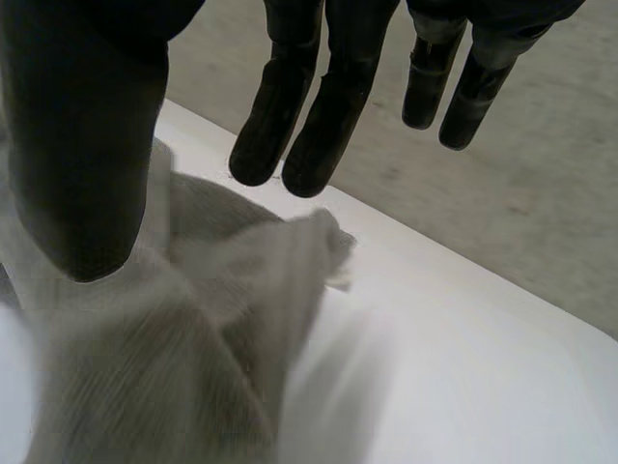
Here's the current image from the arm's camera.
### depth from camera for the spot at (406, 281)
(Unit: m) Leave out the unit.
0.446

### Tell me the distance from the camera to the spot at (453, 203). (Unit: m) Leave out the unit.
0.647

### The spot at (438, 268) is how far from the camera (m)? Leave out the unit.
0.535

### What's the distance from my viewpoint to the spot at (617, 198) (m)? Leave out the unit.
0.555

